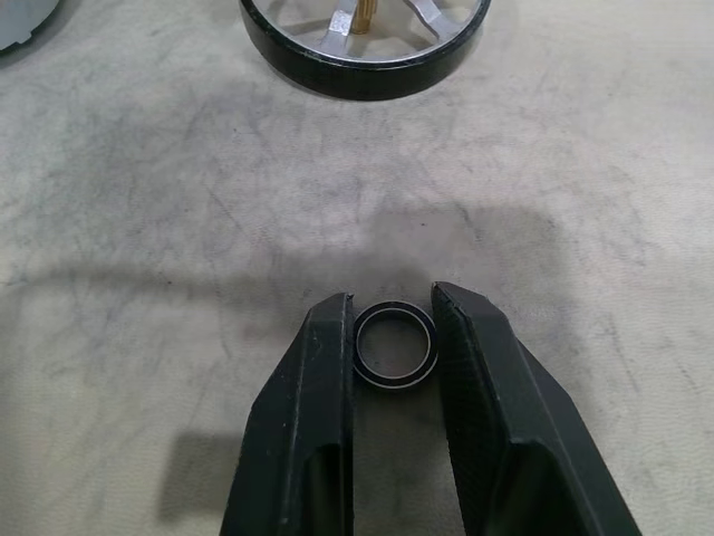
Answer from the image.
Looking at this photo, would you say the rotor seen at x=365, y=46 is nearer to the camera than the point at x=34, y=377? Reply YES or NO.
NO
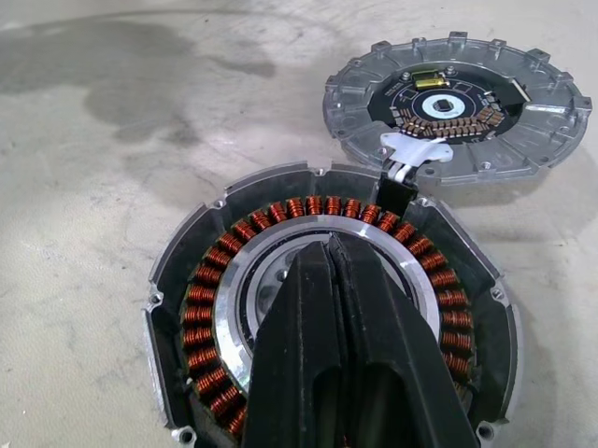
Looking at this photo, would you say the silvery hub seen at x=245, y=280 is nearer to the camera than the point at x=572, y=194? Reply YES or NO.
YES
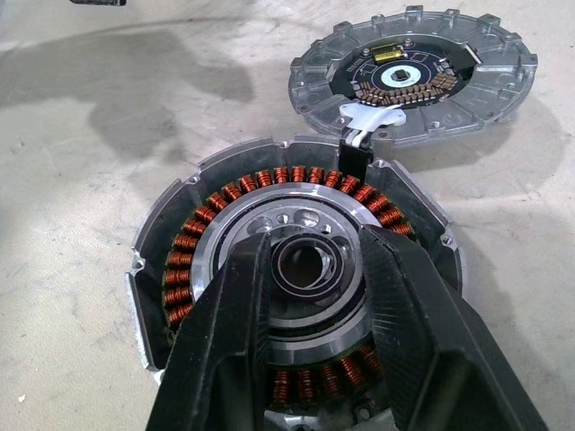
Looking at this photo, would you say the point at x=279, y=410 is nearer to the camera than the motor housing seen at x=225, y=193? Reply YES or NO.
YES
